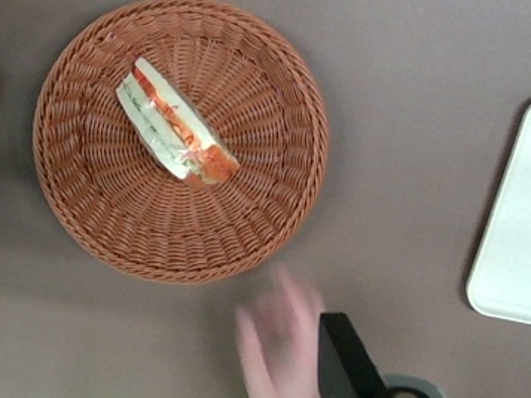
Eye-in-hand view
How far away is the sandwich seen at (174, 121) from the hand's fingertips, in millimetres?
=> 383 mm.
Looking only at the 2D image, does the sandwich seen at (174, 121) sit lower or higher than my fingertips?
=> Higher.
